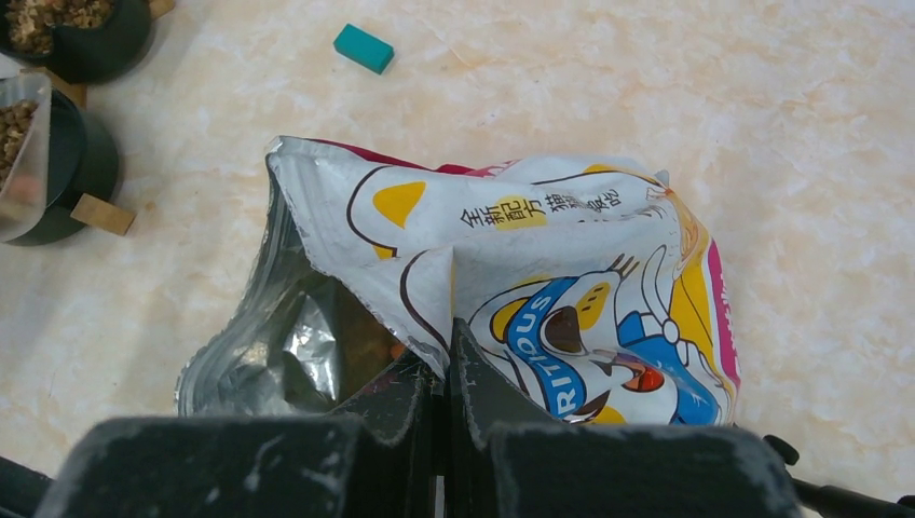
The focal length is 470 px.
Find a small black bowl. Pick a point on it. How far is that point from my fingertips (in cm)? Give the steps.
Where the fingertips would meet: at (445, 326), depth ≈ 14.9 cm
Small black bowl: at (84, 161), depth ≈ 35.3 cm
Forward = object depth - fingertip depth = 35.3 - 14.9 = 20.4 cm
Right of the fingertips ≈ -28.2 cm
Down from the fingertips ≈ -9.8 cm
Distance = sqrt(forward^2 + right^2 + down^2) = sqrt(20.4^2 + (-28.2)^2 + (-9.8)^2) = 36.2 cm
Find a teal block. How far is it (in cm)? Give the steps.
Position in the image: (357, 43)
Edges: (338, 35), (389, 62)
Span in the image = sqrt((389 - 338)^2 + (62 - 35)^2) = 58 px
Physical span ≈ 5.3 cm
Distance = focal length * physical span / span in the image = 470 * 5.3 / 58 = 42.9 cm
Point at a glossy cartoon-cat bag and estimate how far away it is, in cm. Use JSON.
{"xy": [550, 248], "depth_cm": 17.7}
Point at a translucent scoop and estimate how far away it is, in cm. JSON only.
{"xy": [24, 194], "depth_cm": 28.6}
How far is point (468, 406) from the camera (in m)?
0.079
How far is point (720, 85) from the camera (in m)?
0.438
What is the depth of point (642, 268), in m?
0.207
